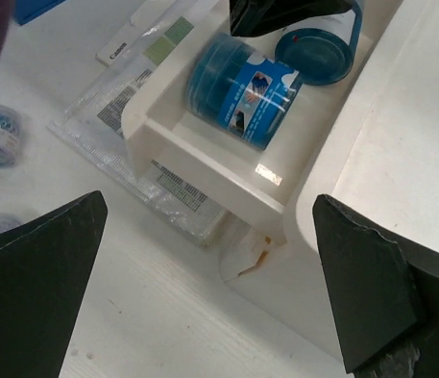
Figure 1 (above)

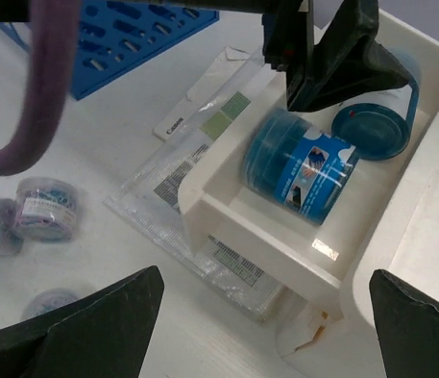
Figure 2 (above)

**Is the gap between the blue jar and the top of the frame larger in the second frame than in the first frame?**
yes

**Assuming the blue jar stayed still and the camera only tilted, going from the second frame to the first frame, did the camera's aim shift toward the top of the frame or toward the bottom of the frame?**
toward the bottom of the frame

